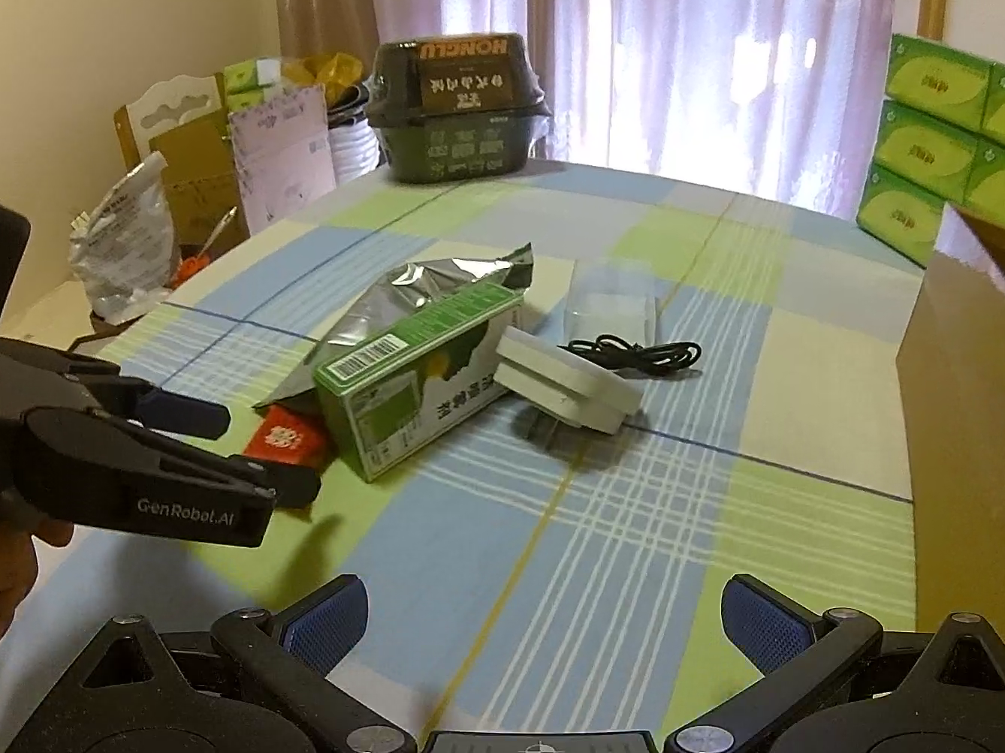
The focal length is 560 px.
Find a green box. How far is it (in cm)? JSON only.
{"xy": [421, 375], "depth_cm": 26.2}
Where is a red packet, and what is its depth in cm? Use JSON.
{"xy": [286, 439], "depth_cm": 26.2}
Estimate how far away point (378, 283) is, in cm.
31.6
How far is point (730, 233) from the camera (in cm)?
50.0
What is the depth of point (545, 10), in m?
1.137
